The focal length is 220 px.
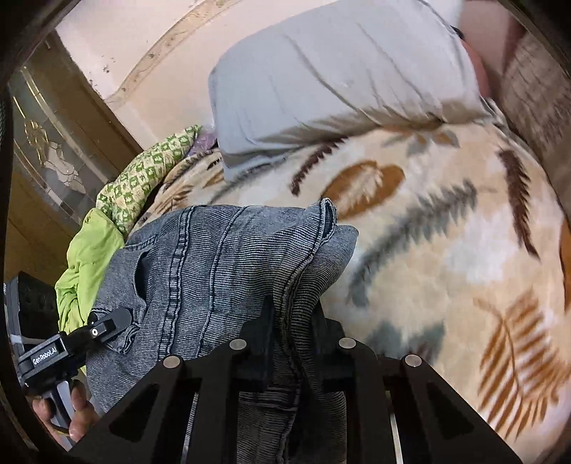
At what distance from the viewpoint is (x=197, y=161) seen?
0.661 metres

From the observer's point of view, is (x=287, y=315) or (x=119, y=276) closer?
(x=287, y=315)

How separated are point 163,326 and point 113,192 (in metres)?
0.743

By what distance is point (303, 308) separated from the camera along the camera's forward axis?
0.378 feet

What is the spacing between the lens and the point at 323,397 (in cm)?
9.8

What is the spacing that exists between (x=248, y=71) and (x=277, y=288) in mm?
539

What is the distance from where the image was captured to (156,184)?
66.9cm

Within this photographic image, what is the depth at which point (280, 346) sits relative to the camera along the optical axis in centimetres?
11.2

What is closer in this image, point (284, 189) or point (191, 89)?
point (284, 189)

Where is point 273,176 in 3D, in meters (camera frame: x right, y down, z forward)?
(-0.031, -0.140, 0.448)

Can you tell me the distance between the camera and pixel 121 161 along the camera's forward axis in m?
0.875

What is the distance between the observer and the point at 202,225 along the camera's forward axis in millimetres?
165

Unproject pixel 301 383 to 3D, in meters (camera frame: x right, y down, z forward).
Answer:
(0.007, 0.077, 0.103)

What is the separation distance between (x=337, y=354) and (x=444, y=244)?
0.224 meters

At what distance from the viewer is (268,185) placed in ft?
1.434

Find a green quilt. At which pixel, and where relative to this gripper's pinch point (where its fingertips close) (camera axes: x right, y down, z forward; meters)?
[143,178], offset (-0.504, -0.258, 0.485)

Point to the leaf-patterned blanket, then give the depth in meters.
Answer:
(446, 250), 0.210 meters

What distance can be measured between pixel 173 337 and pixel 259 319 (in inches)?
3.03

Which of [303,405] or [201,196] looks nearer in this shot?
[303,405]
